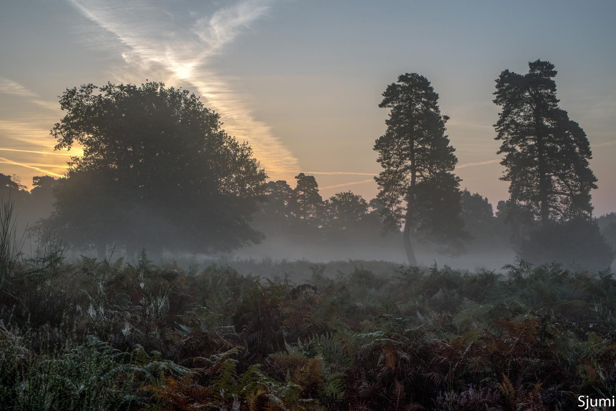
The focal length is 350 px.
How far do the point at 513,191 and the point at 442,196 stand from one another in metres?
5.89

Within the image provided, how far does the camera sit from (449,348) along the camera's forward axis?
135 inches

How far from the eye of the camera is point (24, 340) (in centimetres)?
332

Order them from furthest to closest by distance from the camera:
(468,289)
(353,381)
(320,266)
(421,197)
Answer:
1. (421,197)
2. (320,266)
3. (468,289)
4. (353,381)

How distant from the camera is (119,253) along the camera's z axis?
107ft

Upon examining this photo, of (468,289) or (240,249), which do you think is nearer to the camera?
(468,289)

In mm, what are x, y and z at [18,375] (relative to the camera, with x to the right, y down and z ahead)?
(-1696, 998, 2027)

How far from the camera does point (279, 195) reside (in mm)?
59219

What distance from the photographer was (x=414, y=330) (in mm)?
4117

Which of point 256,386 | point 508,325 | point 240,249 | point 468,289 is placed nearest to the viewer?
point 256,386

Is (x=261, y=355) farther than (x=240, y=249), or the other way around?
(x=240, y=249)

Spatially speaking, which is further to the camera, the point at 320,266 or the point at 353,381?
the point at 320,266

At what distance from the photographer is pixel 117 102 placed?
2220cm

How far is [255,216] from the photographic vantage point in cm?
5816

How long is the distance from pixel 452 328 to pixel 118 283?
19.0 ft

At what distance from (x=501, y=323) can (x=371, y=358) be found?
4.90 ft

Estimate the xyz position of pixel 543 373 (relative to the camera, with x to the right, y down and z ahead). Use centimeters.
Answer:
(214, 153, 314)

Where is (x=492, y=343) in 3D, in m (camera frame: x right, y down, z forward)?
(1.87, 1.40, 3.51)

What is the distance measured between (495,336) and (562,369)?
0.58m

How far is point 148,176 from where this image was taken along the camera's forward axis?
2170 centimetres

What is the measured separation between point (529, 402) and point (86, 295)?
5730mm

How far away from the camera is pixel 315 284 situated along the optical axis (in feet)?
35.0

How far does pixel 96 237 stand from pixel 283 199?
38484 millimetres
